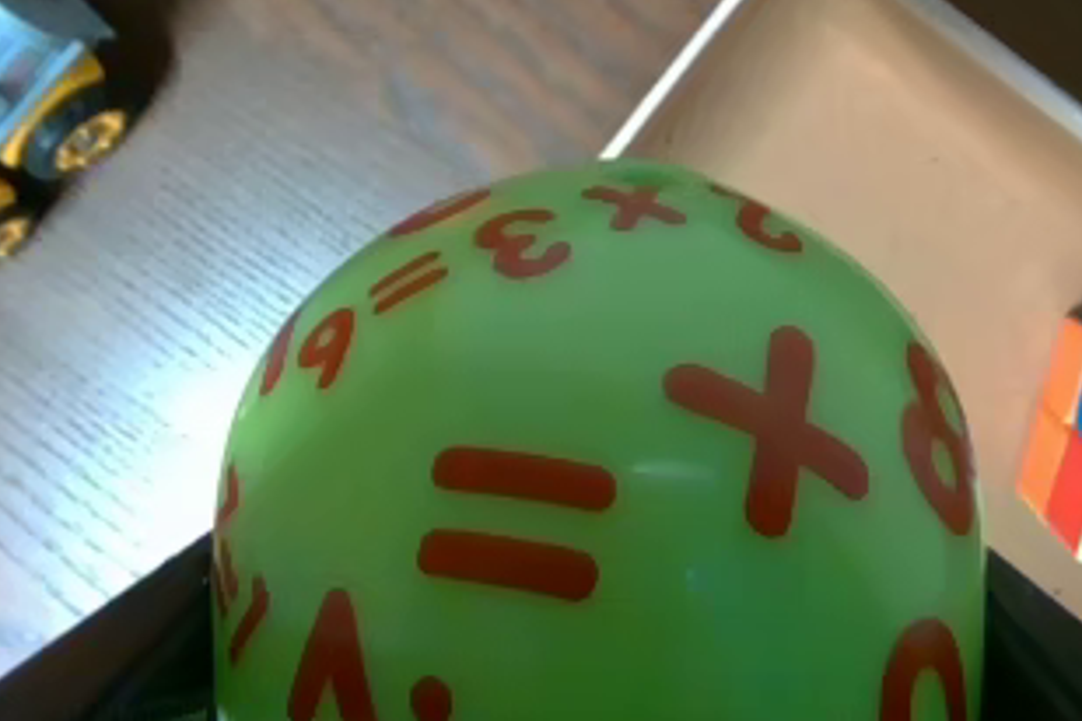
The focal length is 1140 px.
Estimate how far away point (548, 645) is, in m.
0.066
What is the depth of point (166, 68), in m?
0.321
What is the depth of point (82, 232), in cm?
32.8
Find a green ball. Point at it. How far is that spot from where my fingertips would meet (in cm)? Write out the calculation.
Where the fingertips would meet: at (589, 626), depth ≈ 9.5 cm
Green ball: at (597, 530), depth ≈ 6.7 cm
Ahead = object depth - fingertip depth = 6.7 - 9.5 = -2.8 cm
Right of the fingertips ≈ 0.1 cm
Down from the fingertips ≈ -1.6 cm
Straight-line distance = √(ahead² + right² + down²) = √((-2.8)² + 0.1² + (-1.6)²) = 3.2 cm
